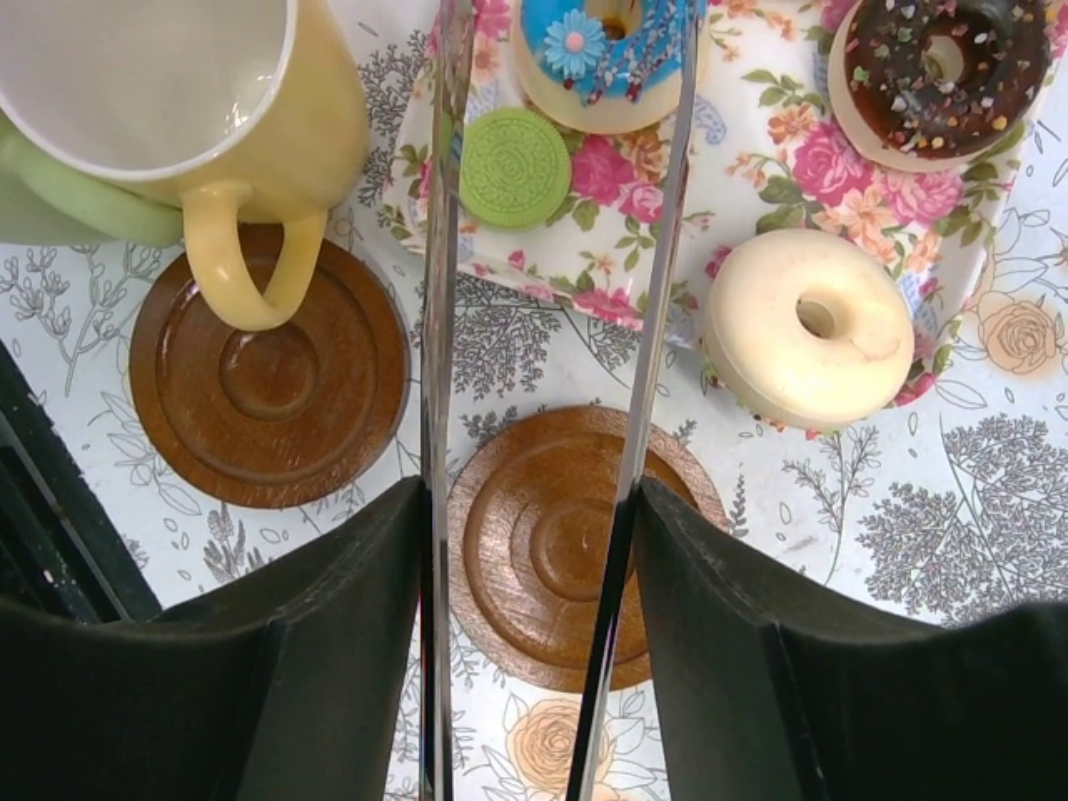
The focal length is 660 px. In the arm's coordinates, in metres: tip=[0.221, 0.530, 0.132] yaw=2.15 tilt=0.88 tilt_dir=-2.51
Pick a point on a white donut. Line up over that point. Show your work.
White donut: at (810, 337)
Spot straight below the gripper: (547, 460)
Offset right in the image ≈ 0.083 m
Offset up in the image ≈ 0.041 m
Image right, in the arm's axes = (cos(yaw), sin(yaw)) = (cos(2.15), sin(2.15)) = (-0.547, 0.837)
Image up, in the arm's axes = (-sin(yaw), cos(yaw)) = (-0.837, -0.547)
Move = offset right × image right + offset up × image up = 0.083 × (-0.547, 0.837) + 0.041 × (-0.837, -0.547) = (-0.080, 0.047) m
Goal = tip + move = (0.221, 0.530) + (-0.080, 0.047) = (0.141, 0.577) m
Distance to move = √((-0.080)² + 0.047²) = 0.093 m
Lined up to begin with (within 0.02 m)? 0.093 ≥ 0.02, so no
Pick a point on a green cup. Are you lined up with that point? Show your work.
Green cup: at (30, 221)
Spot straight below the gripper: (547, 460)
Offset right in the image ≈ -0.161 m
Offset up in the image ≈ 0.078 m
Image right, in the arm's axes = (cos(yaw), sin(yaw)) = (cos(2.15), sin(2.15)) = (-0.547, 0.837)
Image up, in the arm's axes = (-sin(yaw), cos(yaw)) = (-0.837, -0.547)
Move = offset right × image right + offset up × image up = -0.161 × (-0.547, 0.837) + 0.078 × (-0.837, -0.547) = (0.023, -0.177) m
Goal = tip + move = (0.221, 0.530) + (0.023, -0.177) = (0.244, 0.353) m
Distance to move = √(0.023² + (-0.177)²) = 0.178 m
Lined up (within 0.02 m)? 0.178 ≥ 0.02, so no
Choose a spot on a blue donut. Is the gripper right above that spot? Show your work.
Blue donut: at (606, 67)
Spot straight below the gripper: (547, 460)
Offset right in the image ≈ 0.020 m
Offset up in the image ≈ 0.130 m
Image right, in the arm's axes = (cos(yaw), sin(yaw)) = (cos(2.15), sin(2.15)) = (-0.547, 0.837)
Image up, in the arm's axes = (-sin(yaw), cos(yaw)) = (-0.837, -0.547)
Move = offset right × image right + offset up × image up = 0.020 × (-0.547, 0.837) + 0.130 × (-0.837, -0.547) = (-0.120, -0.054) m
Goal = tip + move = (0.221, 0.530) + (-0.120, -0.054) = (0.101, 0.476) m
Distance to move = √((-0.120)² + (-0.054)²) = 0.132 m
Lined up (within 0.02 m)? 0.132 ≥ 0.02, so no
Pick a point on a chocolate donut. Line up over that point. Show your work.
Chocolate donut: at (928, 115)
Spot straight below the gripper: (547, 460)
Offset right in the image ≈ 0.127 m
Offset up in the image ≈ 0.116 m
Image right, in the arm's axes = (cos(yaw), sin(yaw)) = (cos(2.15), sin(2.15)) = (-0.547, 0.837)
Image up, in the arm's axes = (-sin(yaw), cos(yaw)) = (-0.837, -0.547)
Move = offset right × image right + offset up × image up = 0.127 × (-0.547, 0.837) + 0.116 × (-0.837, -0.547) = (-0.167, 0.043) m
Goal = tip + move = (0.221, 0.530) + (-0.167, 0.043) = (0.054, 0.573) m
Distance to move = √((-0.167)² + 0.043²) = 0.172 m
Lined up to begin with (within 0.02 m)? 0.172 ≥ 0.02, so no
